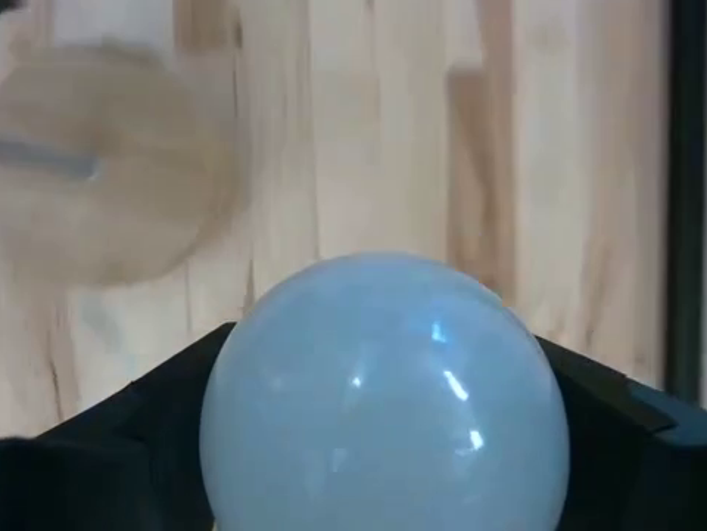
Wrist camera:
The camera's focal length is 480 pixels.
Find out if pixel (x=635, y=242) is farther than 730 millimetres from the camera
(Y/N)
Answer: N.
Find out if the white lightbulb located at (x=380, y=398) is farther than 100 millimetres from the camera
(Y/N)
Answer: N.
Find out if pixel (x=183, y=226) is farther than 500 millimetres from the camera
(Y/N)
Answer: N.
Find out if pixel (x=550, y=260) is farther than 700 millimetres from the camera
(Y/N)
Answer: N.
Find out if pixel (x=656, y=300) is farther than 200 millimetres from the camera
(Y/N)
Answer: Y.
